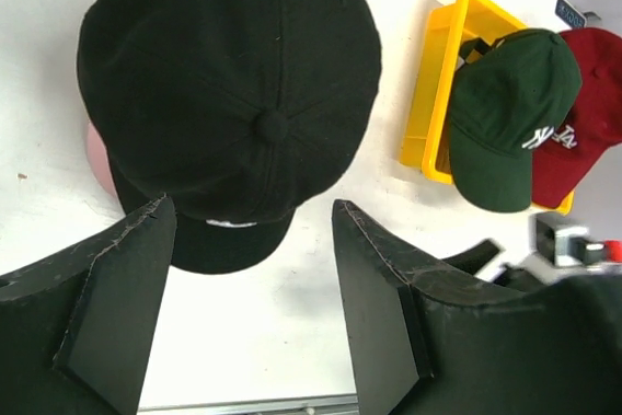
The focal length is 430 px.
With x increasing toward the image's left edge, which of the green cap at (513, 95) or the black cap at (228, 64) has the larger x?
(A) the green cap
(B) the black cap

(B)

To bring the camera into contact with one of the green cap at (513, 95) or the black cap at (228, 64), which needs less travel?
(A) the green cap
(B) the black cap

(B)

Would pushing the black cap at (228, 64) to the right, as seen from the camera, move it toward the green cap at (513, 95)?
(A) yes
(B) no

(A)

